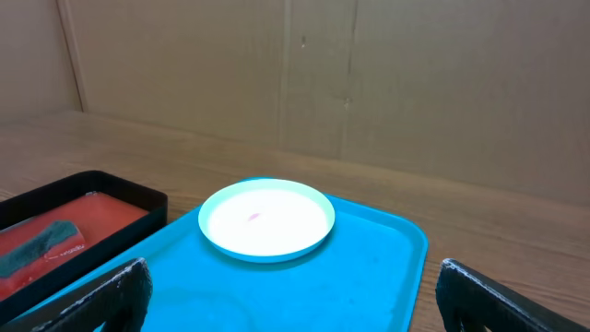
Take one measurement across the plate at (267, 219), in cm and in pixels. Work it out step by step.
Real size ≈ 18.1 cm
Opposite edges: (198, 220), (335, 220)
Size in pixels = 335 - 198 = 137 px
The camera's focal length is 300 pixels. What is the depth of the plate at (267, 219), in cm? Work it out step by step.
Depth = focal length * real size / size in pixels = 300 * 18.1 / 137 = 39.6 cm
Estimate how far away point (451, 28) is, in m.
0.483
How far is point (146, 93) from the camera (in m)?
0.796
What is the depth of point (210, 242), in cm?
38.3
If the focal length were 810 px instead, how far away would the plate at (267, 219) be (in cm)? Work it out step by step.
Depth = focal length * real size / size in pixels = 810 * 18.1 / 137 = 107.0 cm
